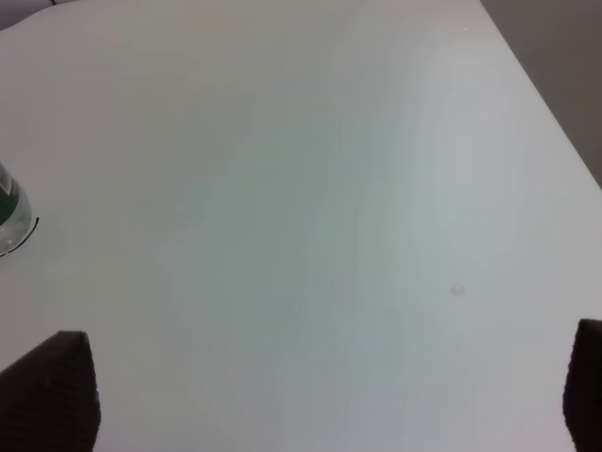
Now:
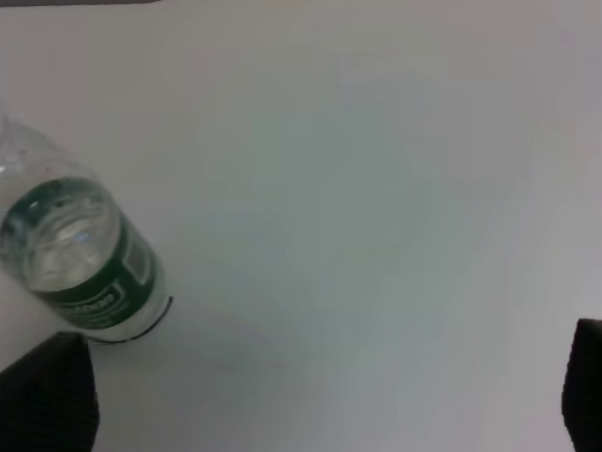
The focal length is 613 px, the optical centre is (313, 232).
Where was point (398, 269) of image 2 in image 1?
[210, 164]
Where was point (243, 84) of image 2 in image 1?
[74, 76]
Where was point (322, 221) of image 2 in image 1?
[150, 148]
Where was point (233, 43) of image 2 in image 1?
[62, 53]
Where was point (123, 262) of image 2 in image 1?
out of view
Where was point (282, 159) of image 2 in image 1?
[112, 117]
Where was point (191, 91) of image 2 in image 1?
[33, 89]
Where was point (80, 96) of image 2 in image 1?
out of view
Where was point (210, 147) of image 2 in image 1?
[54, 121]
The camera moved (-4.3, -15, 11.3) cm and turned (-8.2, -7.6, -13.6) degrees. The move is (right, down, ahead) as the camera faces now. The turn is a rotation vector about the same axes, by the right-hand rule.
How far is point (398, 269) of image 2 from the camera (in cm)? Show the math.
Same point in image 1: (210, 164)
Lens distortion: small
With the camera's turn undone = (210, 164) rotated by (8.2, 7.6, 13.6) degrees = (320, 62)
Shift in y = 62 - 269 = -207 px
Pixels from centre = 62 - 232 = -170 px
Depth = (focal length × move down - pixels from centre × move ahead) / shift = (613 × (-15) - (-170) × 11.3) / (-207) = (-9195 - (-1921)) / (-207) = -7274 / (-207) = 35.1 cm
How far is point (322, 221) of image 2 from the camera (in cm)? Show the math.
Same point in image 1: (150, 148)
Lens distortion: small
With the camera's turn undone = (150, 148) rotated by (8.2, 7.6, 13.6) degrees = (265, 33)
Shift in y = 33 - 221 = -188 px
Pixels from centre = 33 - 232 = -199 px
Depth = (focal length × move down - pixels from centre × move ahead) / shift = (613 × (-15) - (-199) × 11.3) / (-188) = (-9195 - (-2248.7)) / (-188) = -6946.3 / (-188) = 36.9 cm
